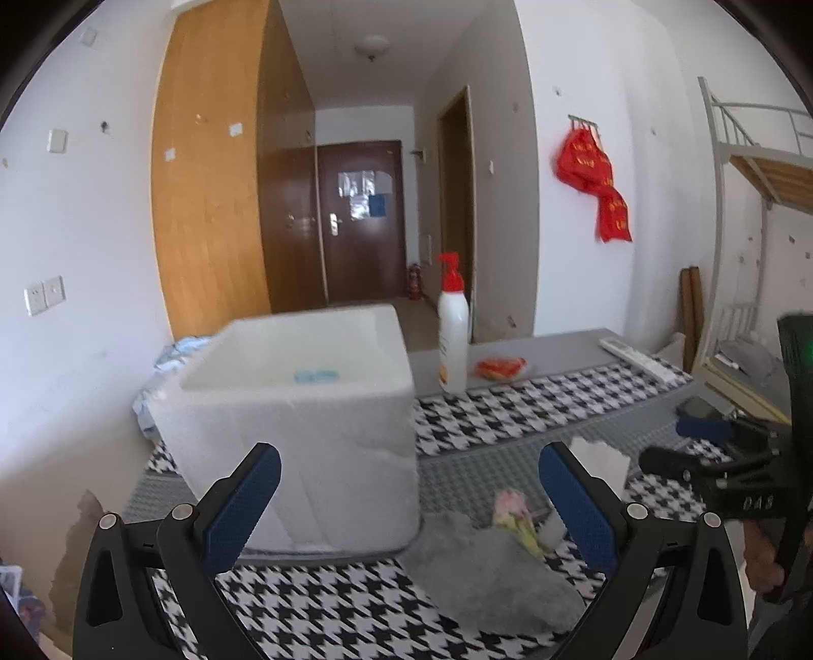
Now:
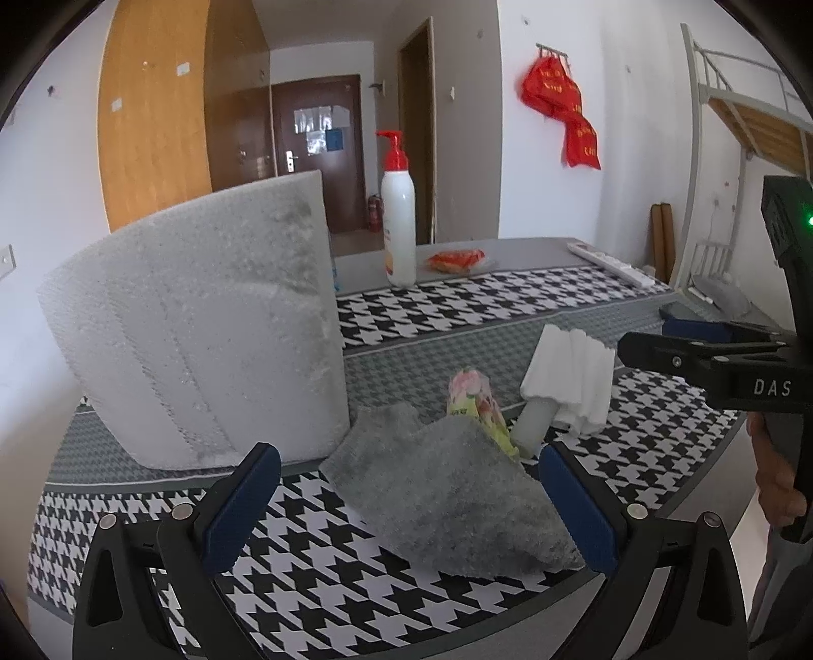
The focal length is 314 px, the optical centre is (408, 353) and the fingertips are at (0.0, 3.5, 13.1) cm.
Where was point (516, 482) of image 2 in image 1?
[537, 574]
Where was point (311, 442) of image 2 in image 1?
[389, 540]
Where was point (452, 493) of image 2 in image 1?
[494, 580]
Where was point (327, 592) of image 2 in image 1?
[399, 644]
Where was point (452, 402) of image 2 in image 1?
[497, 517]
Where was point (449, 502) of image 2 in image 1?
[492, 586]
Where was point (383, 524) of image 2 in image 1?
[443, 599]
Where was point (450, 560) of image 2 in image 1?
[489, 623]
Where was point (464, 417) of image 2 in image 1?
[506, 530]
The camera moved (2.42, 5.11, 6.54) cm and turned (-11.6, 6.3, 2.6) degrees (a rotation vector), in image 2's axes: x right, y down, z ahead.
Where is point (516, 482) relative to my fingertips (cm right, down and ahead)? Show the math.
In image 1: (537, 574)
Lens distortion: too large to triangulate
Depth ≈ 13.6 cm
Right of the camera ≈ 5.2 cm
Down from the camera ≈ 6.2 cm
Offset = (right, down, depth) − fingertips = (5.2, 6.2, 13.6) − (0.0, 3.5, 13.1) = (5.2, 2.7, 0.5) cm
If I closed now, would that point be between the fingertips? no
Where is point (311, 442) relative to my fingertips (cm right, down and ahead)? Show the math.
In image 1: (389, 540)
Lens distortion: too large to triangulate
Depth ≈ 17.6 cm
Right of the camera ≈ -5.9 cm
Down from the camera ≈ 5.4 cm
Offset = (right, down, depth) − fingertips = (-5.9, 5.4, 17.6) − (0.0, 3.5, 13.1) = (-5.9, 1.9, 4.5) cm
If I closed now, would that point be between the fingertips? no
